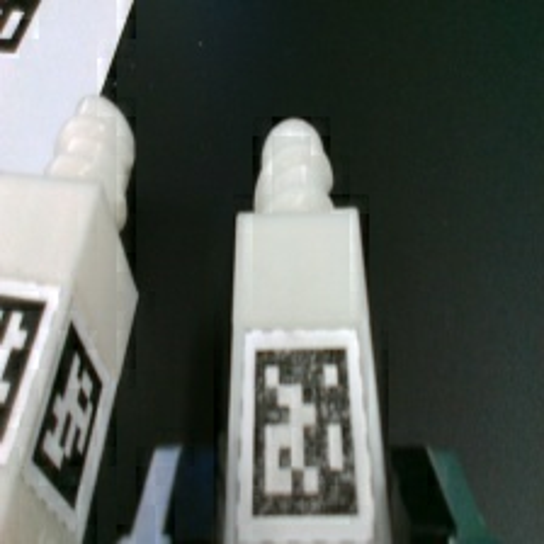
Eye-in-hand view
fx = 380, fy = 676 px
From where this photo was taken, how far away is pixel (x=438, y=263)?
=> 4.8 inches
Let me know the depth of pixel (x=387, y=176).
=> 5.3 inches
the depth at pixel (x=15, y=416)?
=> 2.9 inches
Roughly how far is pixel (x=35, y=406) from pixel (x=421, y=210) in the actual scene?
=> 4.5 inches
From this vantage point, how far off is pixel (x=421, y=210)?
=> 5.1 inches
Please tell me the depth of pixel (x=460, y=202) as seen from the camera.
=> 5.1 inches
